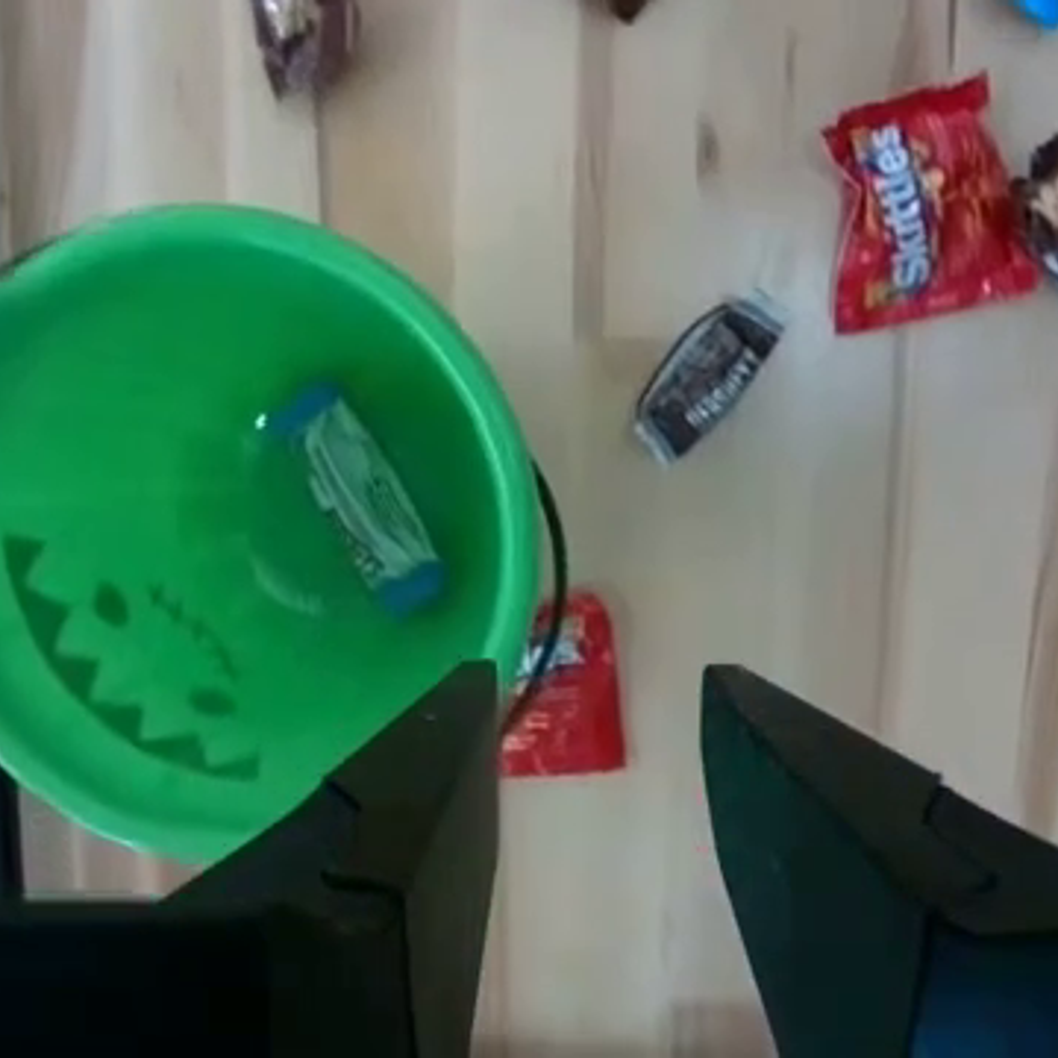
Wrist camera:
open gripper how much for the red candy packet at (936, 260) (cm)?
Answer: around 6.0 centimetres
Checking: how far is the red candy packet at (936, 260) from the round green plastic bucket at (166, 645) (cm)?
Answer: around 29.8 centimetres
